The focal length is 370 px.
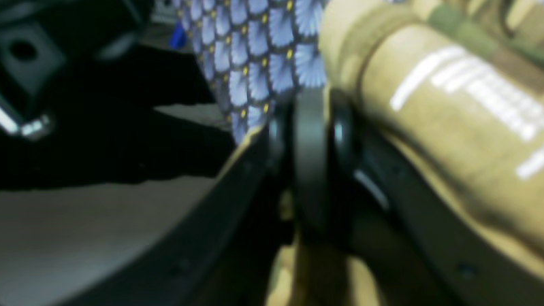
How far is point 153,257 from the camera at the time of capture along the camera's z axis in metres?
0.064

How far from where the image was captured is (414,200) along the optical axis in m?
0.071

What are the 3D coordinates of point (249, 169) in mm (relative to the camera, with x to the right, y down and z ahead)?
(-5, 4, 87)

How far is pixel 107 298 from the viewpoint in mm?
56

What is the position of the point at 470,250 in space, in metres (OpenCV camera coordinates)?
(0.033, 0.016, 0.058)

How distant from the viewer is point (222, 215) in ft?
0.238

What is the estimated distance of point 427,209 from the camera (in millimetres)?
69

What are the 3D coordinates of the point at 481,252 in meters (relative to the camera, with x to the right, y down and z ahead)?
(0.035, 0.017, 0.058)

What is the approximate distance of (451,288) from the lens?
5.2 cm

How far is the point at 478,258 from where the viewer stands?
0.186ft

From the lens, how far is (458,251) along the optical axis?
2.29 inches

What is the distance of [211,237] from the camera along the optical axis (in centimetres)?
6.7
